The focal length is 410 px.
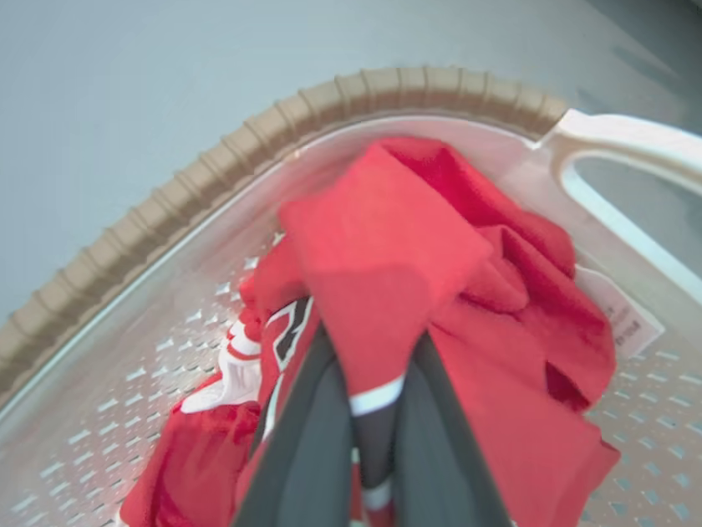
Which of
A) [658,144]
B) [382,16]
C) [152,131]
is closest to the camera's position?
[658,144]

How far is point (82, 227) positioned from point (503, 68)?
0.284 metres

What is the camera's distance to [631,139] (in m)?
0.094

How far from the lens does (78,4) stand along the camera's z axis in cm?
25.5

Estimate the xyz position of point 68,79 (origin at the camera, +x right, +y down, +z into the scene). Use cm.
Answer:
(-17.3, -11.2, 24.6)

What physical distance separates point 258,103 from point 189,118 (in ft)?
0.140

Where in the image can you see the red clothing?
[403,237]

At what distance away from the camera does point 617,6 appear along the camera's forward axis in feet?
0.961

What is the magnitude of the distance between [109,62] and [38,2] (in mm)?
68

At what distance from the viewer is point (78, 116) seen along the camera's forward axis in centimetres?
24.2

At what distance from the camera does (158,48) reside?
254 mm

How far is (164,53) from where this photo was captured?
254 millimetres

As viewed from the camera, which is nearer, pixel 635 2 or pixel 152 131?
pixel 152 131

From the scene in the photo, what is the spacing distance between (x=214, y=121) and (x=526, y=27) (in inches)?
8.94

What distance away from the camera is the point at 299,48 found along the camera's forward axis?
263 mm

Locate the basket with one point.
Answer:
[177, 203]

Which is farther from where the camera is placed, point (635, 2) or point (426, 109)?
point (635, 2)

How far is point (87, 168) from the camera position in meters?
0.237

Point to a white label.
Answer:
(620,316)

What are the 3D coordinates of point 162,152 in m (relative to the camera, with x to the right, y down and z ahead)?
(-0.111, -0.066, 0.243)
